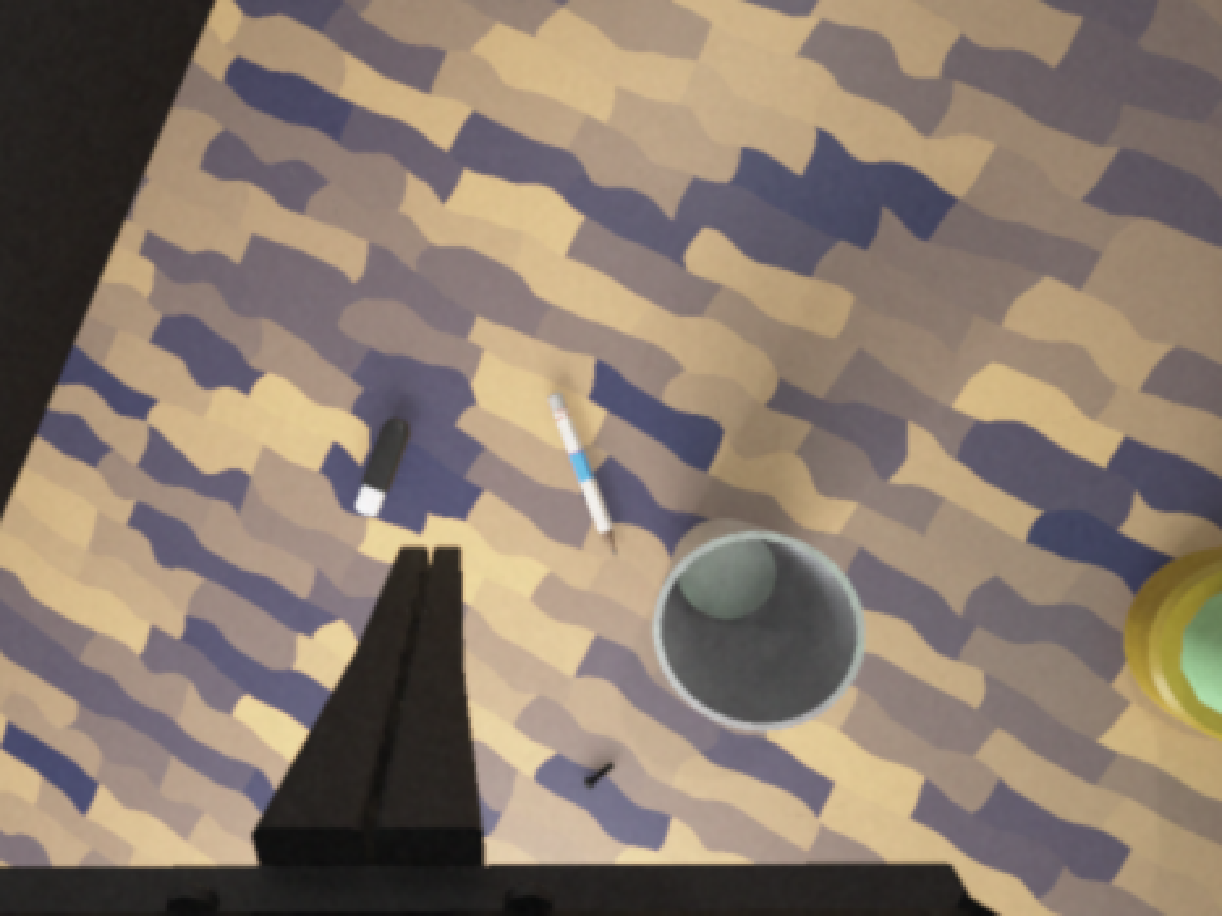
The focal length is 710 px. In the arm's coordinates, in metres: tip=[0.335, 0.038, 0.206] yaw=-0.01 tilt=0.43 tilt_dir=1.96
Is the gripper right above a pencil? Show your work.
Pencil: at (582, 467)
Going straight down, the gripper lands at: (562, 453)
Offset right in the image: about 0.012 m
Offset up in the image: about -0.006 m
Image right, in the arm's axes = (cos(yaw), sin(yaw)) = (cos(-0.01), sin(-0.01)) = (1.000, -0.010)
Image up, in the arm's axes = (-sin(yaw), cos(yaw)) = (0.010, 1.000)
Move = offset right * image right + offset up * image up = 0.012 * (1.000, -0.010) + (-0.006) * (0.010, 1.000) = (0.012, -0.006) m
New position = tip + move = (0.335, 0.038) + (0.012, -0.006) = (0.347, 0.032) m
Length of the move = sqrt(0.012^2 + (-0.006)^2) = 0.013 m
Lined up (within 0.02 m)? 0.013 < 0.02, so yes
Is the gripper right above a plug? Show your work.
Plug: at (383, 464)
Going straight down, the gripper lands at: (562, 453)
Offset right in the image: about -0.098 m
Offset up in the image: about -0.007 m
Image right, in the arm's axes = (cos(yaw), sin(yaw)) = (cos(-0.01), sin(-0.01)) = (1.000, -0.010)
Image up, in the arm's axes = (-sin(yaw), cos(yaw)) = (0.010, 1.000)
Move = offset right * image right + offset up * image up = -0.098 * (1.000, -0.010) + (-0.007) * (0.010, 1.000) = (-0.098, -0.006) m
New position = tip + move = (0.335, 0.038) + (-0.098, -0.006) = (0.237, 0.032) m
Length of the move = sqrt((-0.098)^2 + (-0.006)^2) = 0.098 m
Lined up (within 0.02 m)? 0.098 >= 0.02, so no
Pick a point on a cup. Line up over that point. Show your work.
Cup: at (757, 626)
Going straight down, the gripper lands at: (562, 453)
Offset right in the image: about 0.102 m
Offset up in the image: about -0.084 m
Image right, in the arm's axes = (cos(yaw), sin(yaw)) = (cos(-0.01), sin(-0.01)) = (1.000, -0.010)
Image up, in the arm's axes = (-sin(yaw), cos(yaw)) = (0.010, 1.000)
Move = offset right * image right + offset up * image up = 0.102 * (1.000, -0.010) + (-0.084) * (0.010, 1.000) = (0.101, -0.085) m
New position = tip + move = (0.335, 0.038) + (0.101, -0.085) = (0.436, -0.047) m
Length of the move = sqrt(0.101^2 + (-0.085)^2) = 0.132 m
Already lined up (within 0.02 m)? 0.132 >= 0.02, so no
